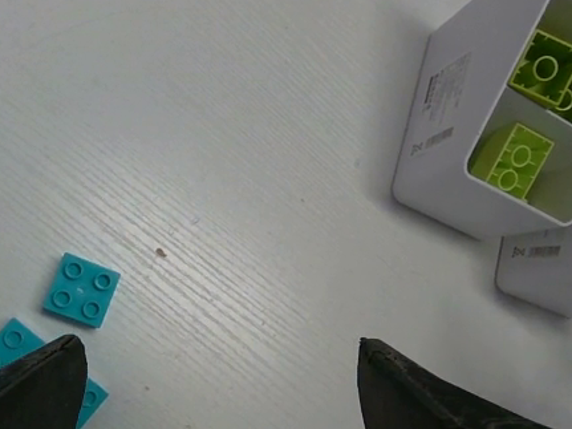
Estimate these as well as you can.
To slide the green brick seen at (508, 160) horizontally in the image until it touches the cyan lego seen at (81, 291), which way does the green brick seen at (508, 160) move, left or right? -> left
If the picture were rotated 90 degrees to the left, would the green brick seen at (508, 160) sit below or above the cyan lego seen at (81, 291)? -> above
